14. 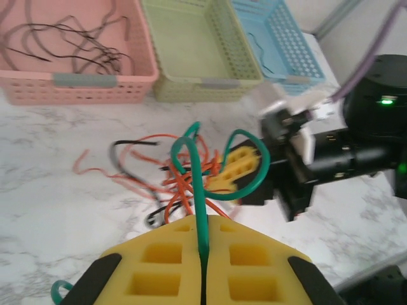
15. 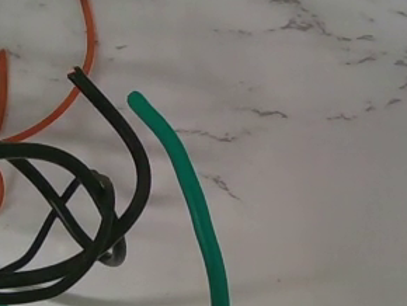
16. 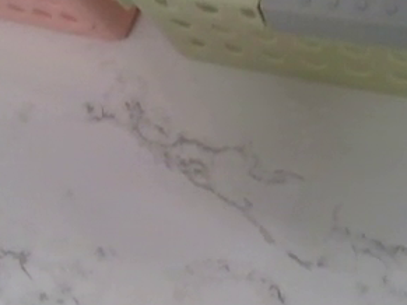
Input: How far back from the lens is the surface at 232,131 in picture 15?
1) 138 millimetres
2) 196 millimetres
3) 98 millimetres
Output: 1) 138 millimetres
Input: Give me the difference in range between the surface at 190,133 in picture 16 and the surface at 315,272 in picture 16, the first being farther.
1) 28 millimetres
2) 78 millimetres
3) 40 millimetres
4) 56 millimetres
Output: 1) 28 millimetres
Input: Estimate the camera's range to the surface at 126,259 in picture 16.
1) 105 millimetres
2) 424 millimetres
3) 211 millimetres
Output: 3) 211 millimetres
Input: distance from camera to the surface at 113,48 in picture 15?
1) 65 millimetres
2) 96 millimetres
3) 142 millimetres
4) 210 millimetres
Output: 3) 142 millimetres
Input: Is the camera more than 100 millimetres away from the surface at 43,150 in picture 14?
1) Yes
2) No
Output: 1) Yes
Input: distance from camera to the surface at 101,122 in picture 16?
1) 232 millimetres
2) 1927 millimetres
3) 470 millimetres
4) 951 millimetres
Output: 1) 232 millimetres
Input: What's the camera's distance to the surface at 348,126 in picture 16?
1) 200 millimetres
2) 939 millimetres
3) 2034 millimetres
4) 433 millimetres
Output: 1) 200 millimetres
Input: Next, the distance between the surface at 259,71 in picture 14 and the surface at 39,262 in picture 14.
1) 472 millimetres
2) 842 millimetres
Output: 1) 472 millimetres
